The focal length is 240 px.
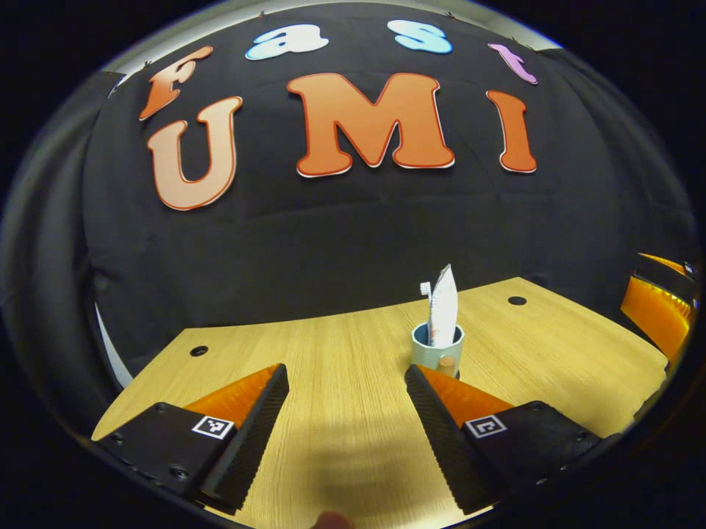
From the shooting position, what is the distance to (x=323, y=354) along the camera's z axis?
0.50m

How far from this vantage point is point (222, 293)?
0.57 meters

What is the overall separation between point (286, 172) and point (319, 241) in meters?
0.20

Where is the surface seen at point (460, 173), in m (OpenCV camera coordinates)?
(0.276, -0.266, 0.515)

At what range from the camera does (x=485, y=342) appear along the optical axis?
1.436 feet

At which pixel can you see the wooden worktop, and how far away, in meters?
(332, 353), 0.503 meters

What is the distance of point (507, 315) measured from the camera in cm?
51.7

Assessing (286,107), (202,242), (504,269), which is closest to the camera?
(286,107)

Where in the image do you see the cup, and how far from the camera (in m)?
(437,354), 0.312 m

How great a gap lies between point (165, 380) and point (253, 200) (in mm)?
564

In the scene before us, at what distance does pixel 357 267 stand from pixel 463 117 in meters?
0.55

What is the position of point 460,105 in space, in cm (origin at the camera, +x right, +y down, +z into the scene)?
(29.3, -48.8, 44.4)

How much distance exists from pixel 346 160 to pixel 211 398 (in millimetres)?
515

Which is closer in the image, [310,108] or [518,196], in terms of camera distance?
[310,108]

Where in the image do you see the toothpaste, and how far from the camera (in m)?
(443, 317), 0.315 m

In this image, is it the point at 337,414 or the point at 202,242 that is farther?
the point at 202,242

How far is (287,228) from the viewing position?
0.52 meters

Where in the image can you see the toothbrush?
[425, 288]

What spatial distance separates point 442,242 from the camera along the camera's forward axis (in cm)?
57.4

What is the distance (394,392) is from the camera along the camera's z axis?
35.3 centimetres

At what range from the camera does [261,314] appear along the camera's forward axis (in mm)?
619
